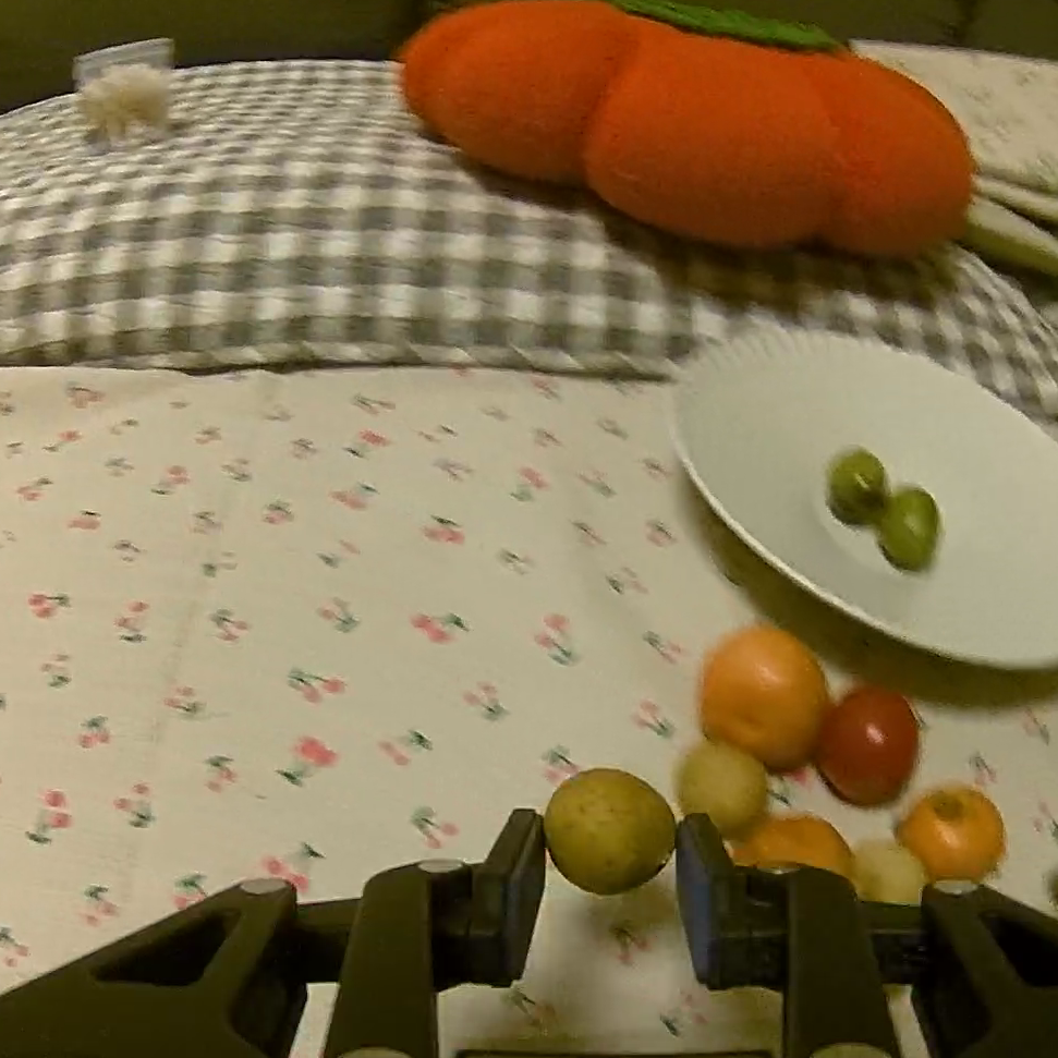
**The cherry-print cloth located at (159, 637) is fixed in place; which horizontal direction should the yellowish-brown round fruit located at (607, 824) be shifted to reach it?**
Left

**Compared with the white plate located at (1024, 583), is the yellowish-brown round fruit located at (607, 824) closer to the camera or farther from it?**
Closer

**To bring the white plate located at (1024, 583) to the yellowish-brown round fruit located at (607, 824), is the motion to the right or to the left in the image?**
Left

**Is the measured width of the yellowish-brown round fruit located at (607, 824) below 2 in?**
Yes

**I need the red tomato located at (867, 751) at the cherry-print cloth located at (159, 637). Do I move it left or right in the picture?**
Left

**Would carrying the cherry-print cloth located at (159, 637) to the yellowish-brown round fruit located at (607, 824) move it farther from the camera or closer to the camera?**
Closer

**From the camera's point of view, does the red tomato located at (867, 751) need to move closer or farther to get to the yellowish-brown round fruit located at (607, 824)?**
Closer

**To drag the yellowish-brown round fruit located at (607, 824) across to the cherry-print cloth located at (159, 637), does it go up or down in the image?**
Up

